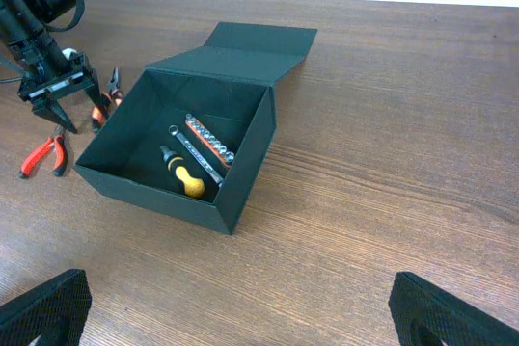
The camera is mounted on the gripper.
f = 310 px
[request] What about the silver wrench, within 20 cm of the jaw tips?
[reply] No
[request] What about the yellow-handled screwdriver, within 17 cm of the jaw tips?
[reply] No
